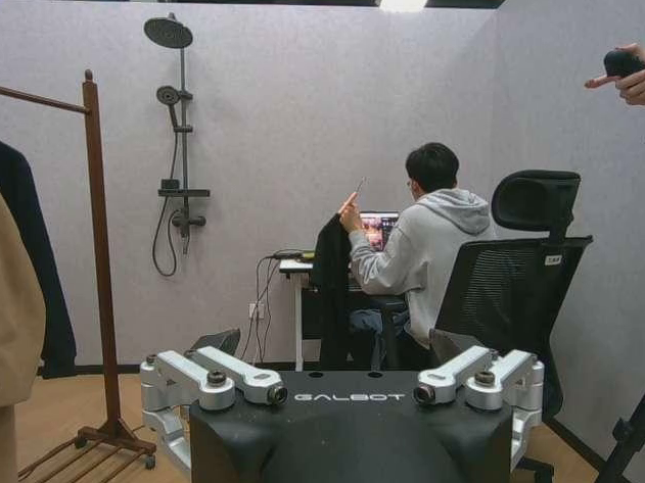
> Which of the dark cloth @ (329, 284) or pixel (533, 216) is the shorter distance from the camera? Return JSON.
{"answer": "pixel (533, 216)"}
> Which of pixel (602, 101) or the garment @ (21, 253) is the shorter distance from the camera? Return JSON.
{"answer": "garment @ (21, 253)"}
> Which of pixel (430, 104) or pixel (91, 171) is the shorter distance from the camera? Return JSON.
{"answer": "pixel (91, 171)"}
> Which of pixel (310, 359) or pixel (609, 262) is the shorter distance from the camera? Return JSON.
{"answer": "pixel (609, 262)"}
